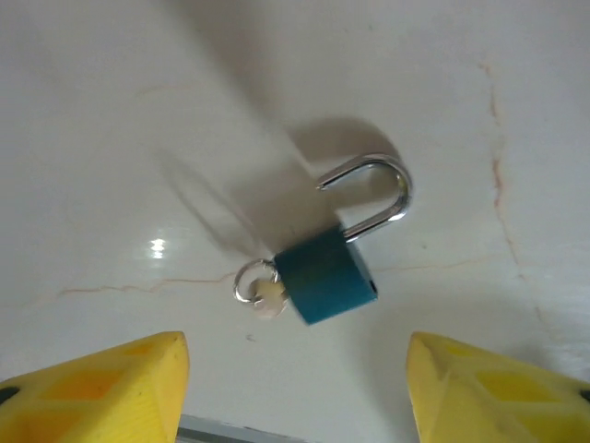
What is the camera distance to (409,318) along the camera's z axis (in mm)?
120

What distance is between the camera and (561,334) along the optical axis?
0.359ft

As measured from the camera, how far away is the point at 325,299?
10.9cm

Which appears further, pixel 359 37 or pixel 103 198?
pixel 103 198

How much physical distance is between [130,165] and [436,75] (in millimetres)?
98

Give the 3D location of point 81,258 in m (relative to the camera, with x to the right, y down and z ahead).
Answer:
(-0.086, 0.015, 0.145)

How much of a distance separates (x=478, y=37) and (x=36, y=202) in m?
0.157

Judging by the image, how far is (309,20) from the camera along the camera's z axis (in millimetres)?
91

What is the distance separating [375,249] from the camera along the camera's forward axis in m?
0.113

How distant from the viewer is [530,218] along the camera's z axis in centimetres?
9.8

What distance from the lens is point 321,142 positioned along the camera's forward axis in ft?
0.338

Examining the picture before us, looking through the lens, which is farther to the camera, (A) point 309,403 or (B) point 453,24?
(A) point 309,403

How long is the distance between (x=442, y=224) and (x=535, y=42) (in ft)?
0.161

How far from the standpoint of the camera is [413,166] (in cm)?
10.0

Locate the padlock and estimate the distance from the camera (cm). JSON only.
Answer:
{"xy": [327, 278], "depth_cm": 10.7}

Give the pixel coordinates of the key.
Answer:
[269,297]

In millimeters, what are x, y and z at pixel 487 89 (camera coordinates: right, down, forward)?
(48, -32, 88)

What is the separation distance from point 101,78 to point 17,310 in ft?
0.414

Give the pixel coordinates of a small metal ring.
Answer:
(250,280)
